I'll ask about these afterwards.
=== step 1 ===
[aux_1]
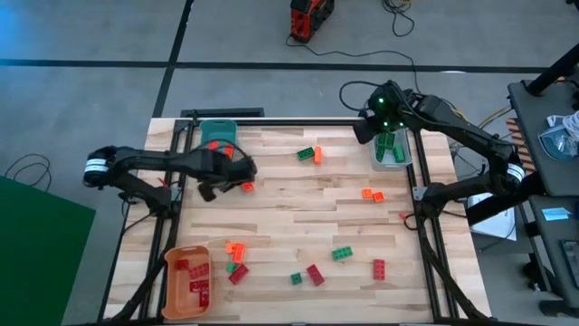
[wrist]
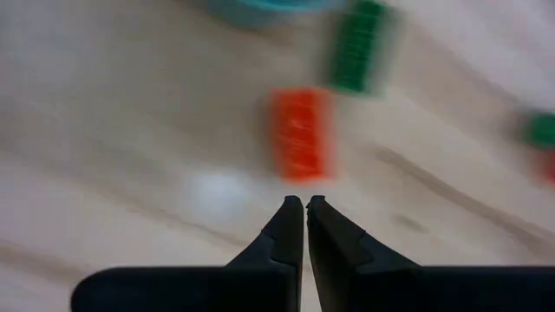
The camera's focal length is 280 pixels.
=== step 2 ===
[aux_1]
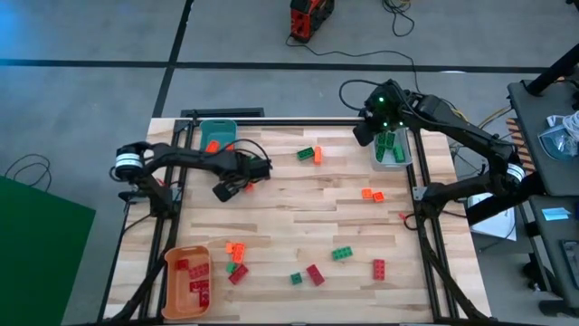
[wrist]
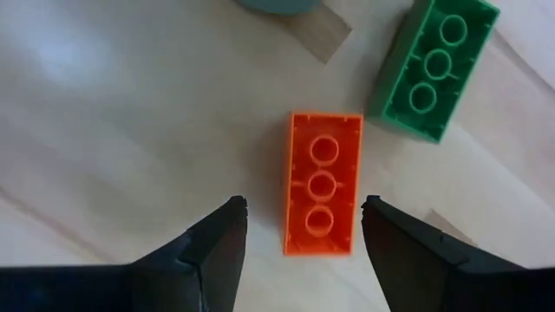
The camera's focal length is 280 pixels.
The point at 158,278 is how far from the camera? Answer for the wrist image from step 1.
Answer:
Around 35 mm.
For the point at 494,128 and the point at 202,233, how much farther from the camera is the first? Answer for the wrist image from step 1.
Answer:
By about 53 mm.
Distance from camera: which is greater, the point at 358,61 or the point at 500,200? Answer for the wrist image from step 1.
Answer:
The point at 500,200 is farther.
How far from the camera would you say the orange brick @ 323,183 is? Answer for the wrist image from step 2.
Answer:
Depth: 125 mm.
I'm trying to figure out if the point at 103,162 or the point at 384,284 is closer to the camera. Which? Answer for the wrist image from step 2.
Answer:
The point at 384,284 is closer to the camera.
